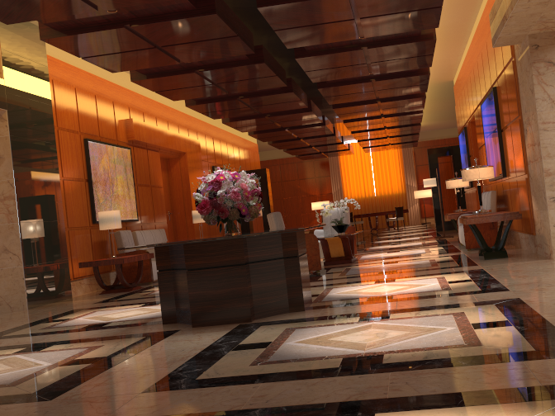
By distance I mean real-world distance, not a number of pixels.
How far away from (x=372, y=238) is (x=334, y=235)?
9972 mm

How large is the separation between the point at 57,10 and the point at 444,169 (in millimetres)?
26937

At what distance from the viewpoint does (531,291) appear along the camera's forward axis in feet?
19.8

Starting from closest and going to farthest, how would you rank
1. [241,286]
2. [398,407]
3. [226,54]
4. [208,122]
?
[398,407] < [241,286] < [226,54] < [208,122]

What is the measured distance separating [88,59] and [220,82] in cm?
300

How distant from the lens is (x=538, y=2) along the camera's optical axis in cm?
729

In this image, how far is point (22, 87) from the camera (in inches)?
420

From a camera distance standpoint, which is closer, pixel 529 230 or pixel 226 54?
pixel 529 230

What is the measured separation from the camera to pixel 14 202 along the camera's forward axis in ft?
33.4

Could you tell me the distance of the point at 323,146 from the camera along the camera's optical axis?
25.7m

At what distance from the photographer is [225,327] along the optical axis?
6066 millimetres

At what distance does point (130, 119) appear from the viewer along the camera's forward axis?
1459cm

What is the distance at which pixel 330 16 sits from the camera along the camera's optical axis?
29.8 ft

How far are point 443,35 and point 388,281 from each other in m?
7.89

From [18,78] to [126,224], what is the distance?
4178 millimetres

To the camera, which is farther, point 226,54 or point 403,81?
point 403,81

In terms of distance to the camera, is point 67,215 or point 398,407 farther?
point 67,215

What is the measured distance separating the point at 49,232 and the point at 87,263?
2.36ft

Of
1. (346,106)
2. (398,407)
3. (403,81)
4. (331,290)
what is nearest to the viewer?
(398,407)

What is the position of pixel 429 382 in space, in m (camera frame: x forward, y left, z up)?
(3.35, -0.71, -0.81)

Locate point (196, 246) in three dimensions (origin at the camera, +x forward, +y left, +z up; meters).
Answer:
(6.26, 0.69, -0.33)

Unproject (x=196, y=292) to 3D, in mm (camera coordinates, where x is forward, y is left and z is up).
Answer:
(6262, 681, -719)

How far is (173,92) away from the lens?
13.0 meters
